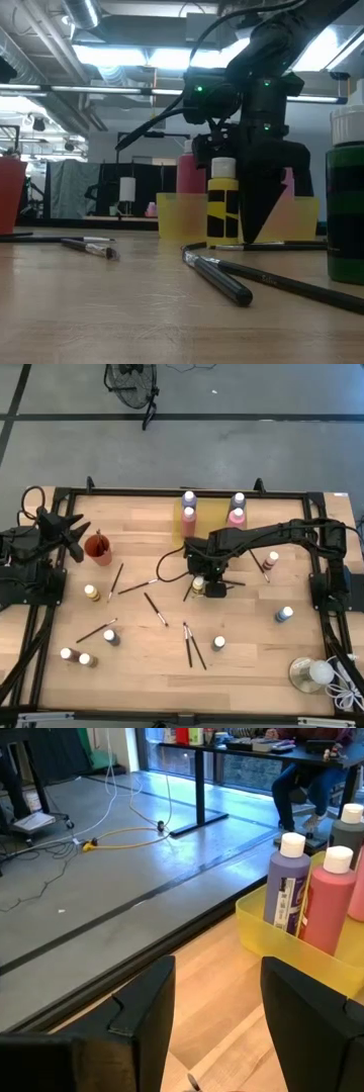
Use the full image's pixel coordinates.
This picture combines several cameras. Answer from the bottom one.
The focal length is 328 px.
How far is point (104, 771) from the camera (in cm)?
514.0
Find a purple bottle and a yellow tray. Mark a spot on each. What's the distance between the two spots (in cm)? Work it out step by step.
Purple bottle: at (287, 885), depth ≈ 40.2 cm
Yellow tray: at (313, 966), depth ≈ 39.4 cm
Gap across the image ≈ 10.2 cm
Depth gap = 40.2 - 39.4 = 0.8 cm
Total distance = √(gap across the image² + depth gap²) = √(10.2² + 0.8²) = 10.2 cm
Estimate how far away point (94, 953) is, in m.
1.74
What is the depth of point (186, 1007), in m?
0.39
